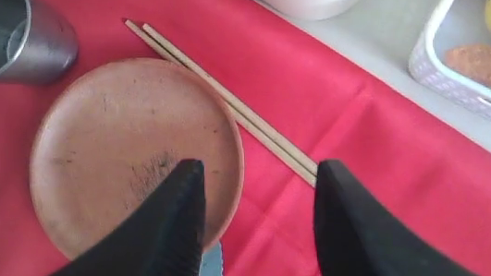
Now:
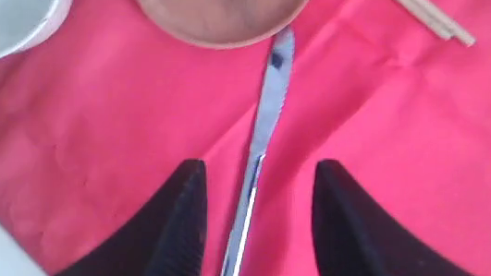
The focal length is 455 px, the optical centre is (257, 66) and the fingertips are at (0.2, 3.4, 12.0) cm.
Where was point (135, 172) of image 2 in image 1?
out of view
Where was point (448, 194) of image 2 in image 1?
out of view
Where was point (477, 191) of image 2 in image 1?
out of view
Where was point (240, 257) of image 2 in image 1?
out of view
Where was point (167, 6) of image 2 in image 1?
[80, 230]
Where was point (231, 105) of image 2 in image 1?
out of view
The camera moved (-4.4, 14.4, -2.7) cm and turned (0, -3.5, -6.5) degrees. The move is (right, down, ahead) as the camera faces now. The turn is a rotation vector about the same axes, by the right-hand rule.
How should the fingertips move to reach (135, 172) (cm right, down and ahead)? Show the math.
In image 1: out of view, so can't triangulate
Estimated depth ≈ 33.4 cm
Right of the camera = (x - centre x) · depth / focal length = (135 - 257) · 33.4 / 455 = -9.0 cm
Down from the camera = (y - centre y) · depth / focal length = (172 - 66) · 33.4 / 455 = 7.8 cm
From the fingertips = (right, down, depth) - fingertips = (-9.0, 7.8, 33.4) - (0.2, 3.4, 12.0) = (-9.2, 4.4, 21.4) cm
Between the fingers? no
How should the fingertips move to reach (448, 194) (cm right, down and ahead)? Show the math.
In image 1: out of view, so can't triangulate
Estimated depth ≈ 29.7 cm
Right of the camera ≈ 12.3 cm
Down from the camera ≈ 8.3 cm
From the fingertips = (right, down, depth) - fingertips = (12.3, 8.3, 29.7) - (0.2, 3.4, 12.0) = (12.1, 4.9, 17.7) cm
Between the fingers? no
